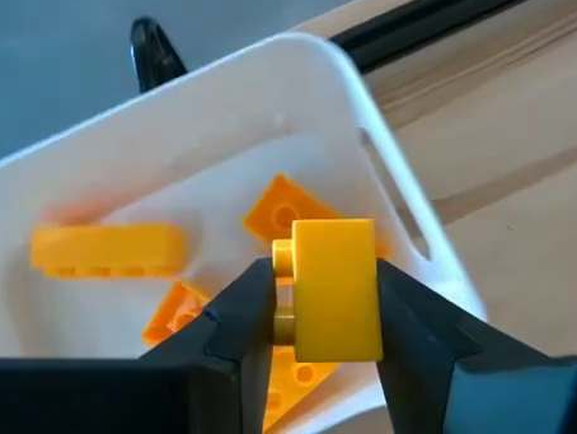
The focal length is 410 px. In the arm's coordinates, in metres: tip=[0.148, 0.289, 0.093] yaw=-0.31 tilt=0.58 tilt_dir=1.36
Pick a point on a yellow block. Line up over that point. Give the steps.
Yellow block: at (331, 288)
Spot straight below the gripper: (324, 280)
Gap right in the picture: about 0.001 m
Gap up in the picture: about -0.002 m
Picture right, in the arm's axes = (cos(yaw), sin(yaw)) = (cos(-0.31), sin(-0.31)) = (0.952, -0.305)
Picture up, in the arm's axes = (-sin(yaw), cos(yaw)) = (0.305, 0.952)
Move = gap right * picture right + gap up * picture up = 0.001 * (0.952, -0.305) + (-0.002) * (0.305, 0.952) = (0.000, -0.002) m
Goal = tip + move = (0.148, 0.289) + (0.000, -0.002) = (0.148, 0.287) m
Length of the move = sqrt(0.000^2 + (-0.002)^2) = 0.002 m
Lined up to begin with (within 0.02 m)? 0.002 < 0.02, so yes
